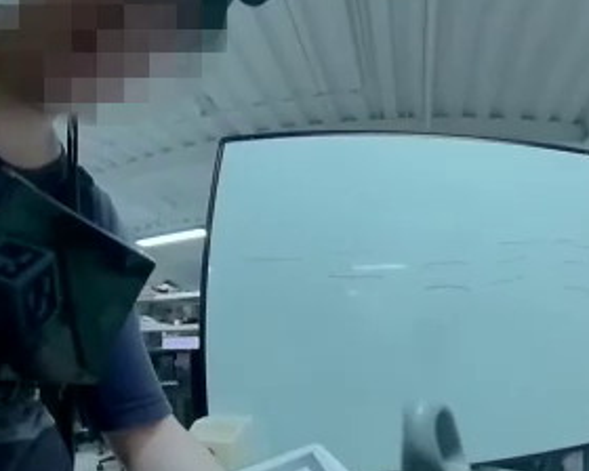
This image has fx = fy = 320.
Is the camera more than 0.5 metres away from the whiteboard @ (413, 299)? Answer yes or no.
Yes

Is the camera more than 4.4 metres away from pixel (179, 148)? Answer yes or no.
No

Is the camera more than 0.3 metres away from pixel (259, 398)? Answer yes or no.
Yes

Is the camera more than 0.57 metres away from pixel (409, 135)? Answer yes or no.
Yes

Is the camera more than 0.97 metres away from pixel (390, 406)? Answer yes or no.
No

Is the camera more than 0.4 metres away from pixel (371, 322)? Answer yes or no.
Yes

